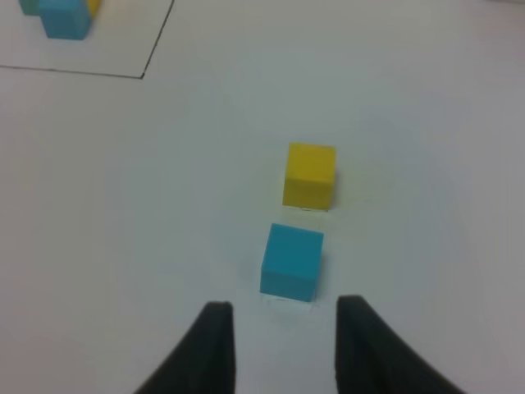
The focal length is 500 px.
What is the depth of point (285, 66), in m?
0.557
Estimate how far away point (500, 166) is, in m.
0.480
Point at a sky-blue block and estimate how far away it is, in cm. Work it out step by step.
Location: (290, 268)
Endpoints: (285, 296), (299, 228)
Apparent span = √((299 - 285)² + (296 - 228)²) = 69 px
Physical span ≈ 5.3 cm
Depth = focal length · physical span / apparent span = 500 · 5.3 / 69 = 38.4 cm
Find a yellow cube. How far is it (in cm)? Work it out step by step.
Location: (310, 168)
Endpoints: (306, 208), (314, 145)
Apparent span = √((314 - 306)² + (208 - 145)²) = 64 px
Physical span ≈ 5.5 cm
Depth = focal length · physical span / apparent span = 500 · 5.5 / 64 = 43.0 cm
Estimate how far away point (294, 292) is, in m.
0.374
